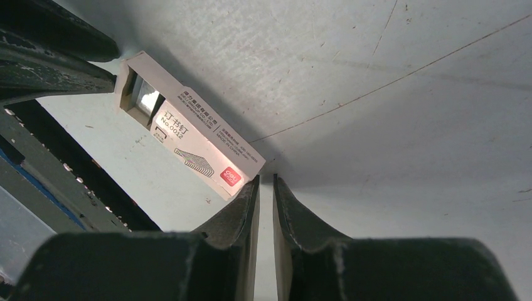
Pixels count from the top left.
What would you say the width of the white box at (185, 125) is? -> 0.030 m
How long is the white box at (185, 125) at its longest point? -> 0.077 m
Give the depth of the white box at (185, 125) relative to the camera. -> 0.124 m
